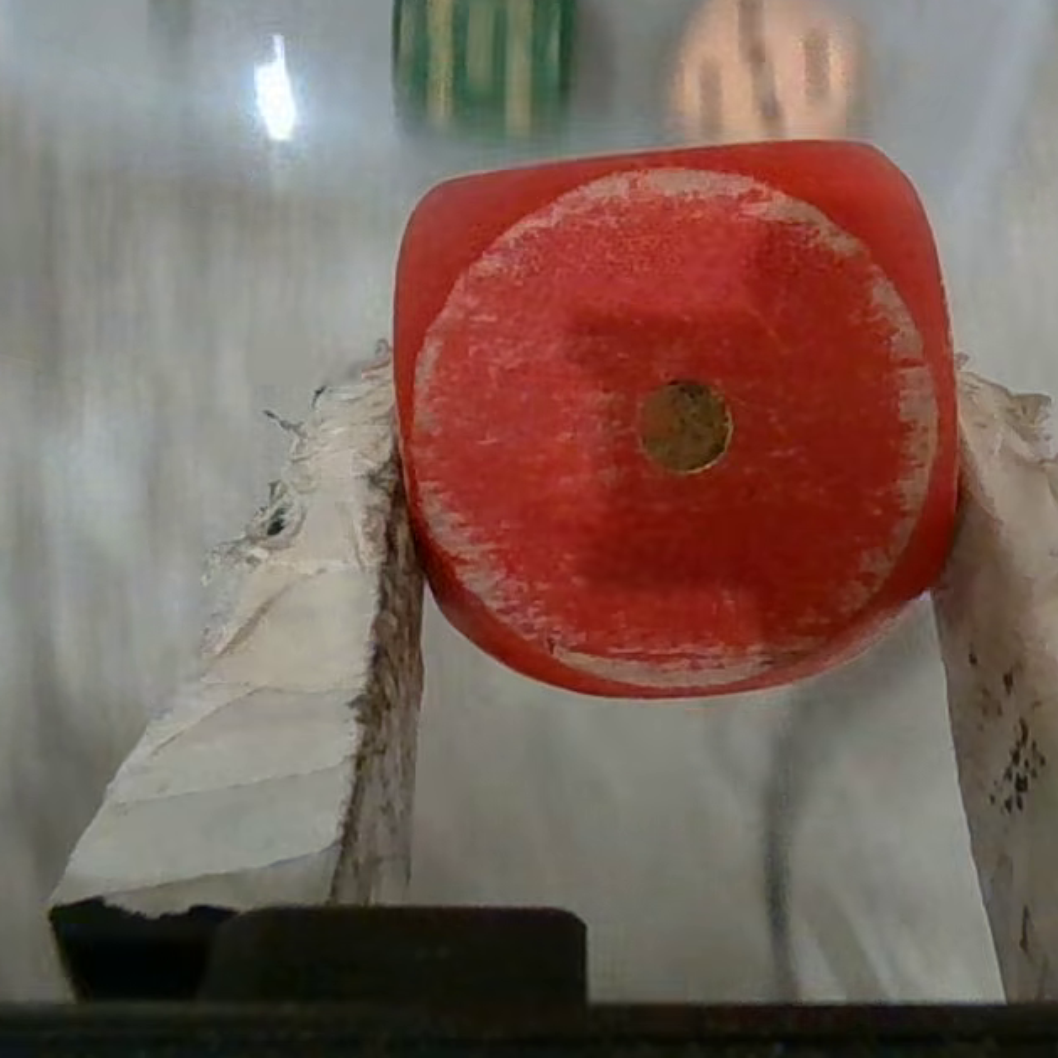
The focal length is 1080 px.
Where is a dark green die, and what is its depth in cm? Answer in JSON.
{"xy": [483, 21], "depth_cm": 31.1}
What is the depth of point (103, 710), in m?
0.49
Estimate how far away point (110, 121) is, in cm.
38.0
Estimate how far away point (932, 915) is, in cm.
51.2
